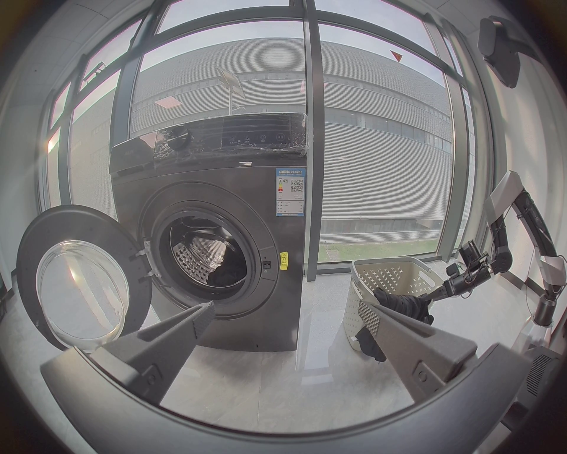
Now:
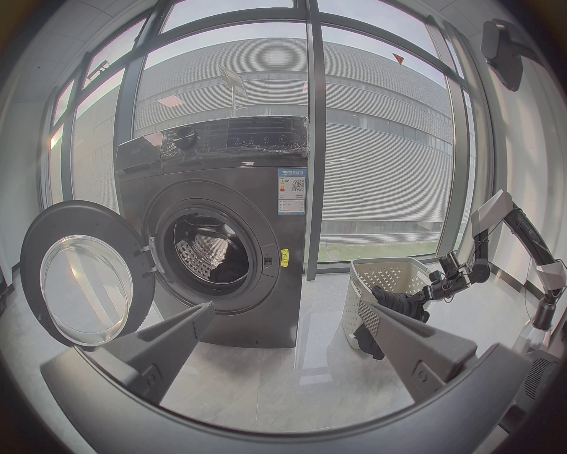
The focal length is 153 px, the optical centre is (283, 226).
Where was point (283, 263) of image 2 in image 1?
[282, 266]
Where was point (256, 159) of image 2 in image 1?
[253, 158]
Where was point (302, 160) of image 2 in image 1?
[301, 159]
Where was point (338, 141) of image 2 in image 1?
[337, 140]
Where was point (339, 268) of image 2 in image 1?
[340, 269]
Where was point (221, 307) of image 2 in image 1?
[220, 311]
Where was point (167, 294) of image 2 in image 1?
[164, 299]
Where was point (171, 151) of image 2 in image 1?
[165, 152]
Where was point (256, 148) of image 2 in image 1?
[252, 147]
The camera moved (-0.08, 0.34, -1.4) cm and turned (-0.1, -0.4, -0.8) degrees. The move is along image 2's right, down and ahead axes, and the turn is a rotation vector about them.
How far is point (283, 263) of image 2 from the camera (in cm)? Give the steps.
Match in image 1: (282, 266)
Lens distortion: small
Corrected for the turn = (282, 266) rotated by (0.1, 0.4, 0.8) degrees = (283, 266)
Shift in y = 266 - 263 = 3 px, too small to triangulate
Estimated depth ≈ 41.9 cm
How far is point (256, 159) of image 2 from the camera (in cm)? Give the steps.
Match in image 1: (253, 158)
Lens distortion: small
Corrected for the turn = (253, 158) rotated by (0.1, 0.4, 0.8) degrees = (255, 157)
Shift in y = 157 - 159 = -2 px, too small to triangulate
Estimated depth ≈ 33.1 cm
